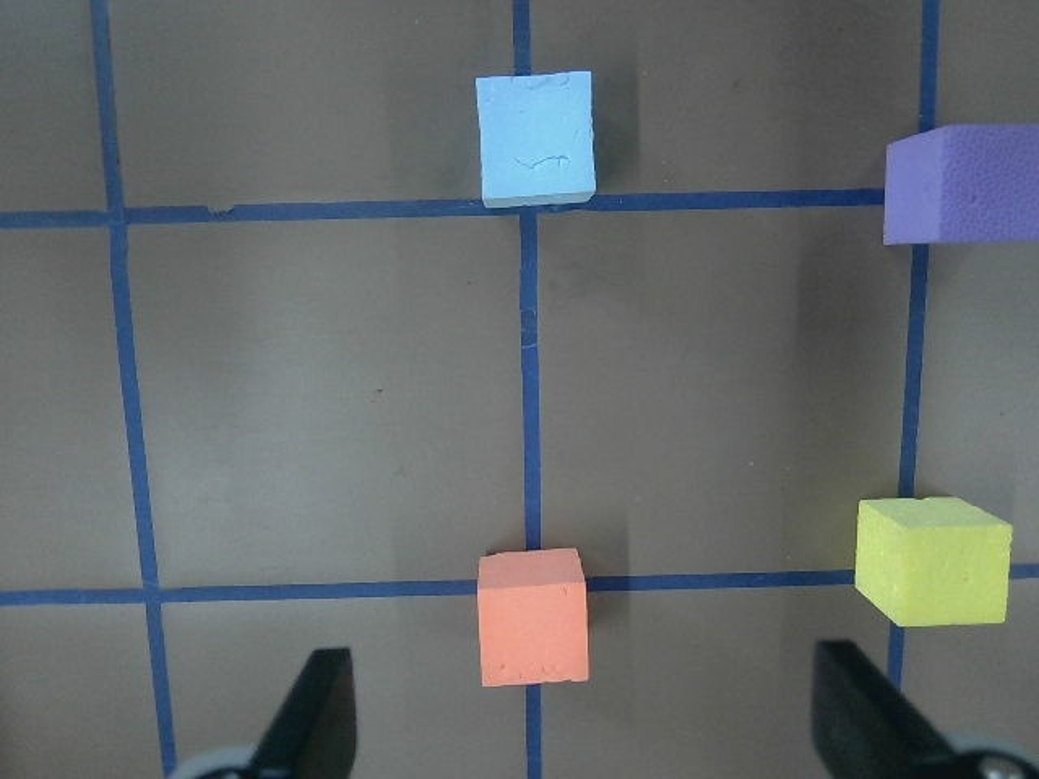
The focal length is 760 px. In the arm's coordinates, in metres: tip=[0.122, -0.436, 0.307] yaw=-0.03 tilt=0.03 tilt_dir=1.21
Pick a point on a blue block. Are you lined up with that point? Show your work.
Blue block: at (536, 117)
Spot straight below the gripper: (539, 439)
Gap right in the picture ≈ 0.000 m
Gap up in the picture ≈ 0.176 m
Picture right, in the arm's axes = (cos(yaw), sin(yaw)) = (cos(-0.03), sin(-0.03)) = (1.000, -0.030)
Picture up, in the arm's axes = (-sin(yaw), cos(yaw)) = (0.030, 1.000)
Move = gap right × picture right + gap up × picture up = 0.000 × (1.000, -0.030) + 0.176 × (0.030, 1.000) = (0.005, 0.176) m
New position = tip + move = (0.122, -0.436) + (0.005, 0.176) = (0.127, -0.260) m
Length of the move = √(0.005² + 0.176²) = 0.176 m
Lined up (within 0.02 m)? 0.176 ≥ 0.02, so no
